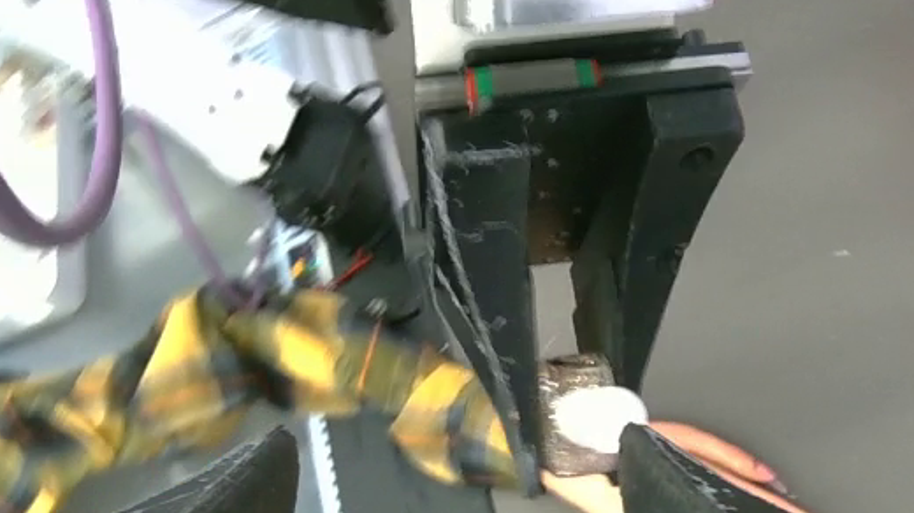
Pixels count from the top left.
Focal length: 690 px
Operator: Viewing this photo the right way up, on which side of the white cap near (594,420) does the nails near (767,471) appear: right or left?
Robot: right
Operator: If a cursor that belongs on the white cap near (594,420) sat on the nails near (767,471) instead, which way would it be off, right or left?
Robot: right
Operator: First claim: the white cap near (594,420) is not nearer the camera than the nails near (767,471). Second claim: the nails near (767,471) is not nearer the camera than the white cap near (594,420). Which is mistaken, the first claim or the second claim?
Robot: the first claim
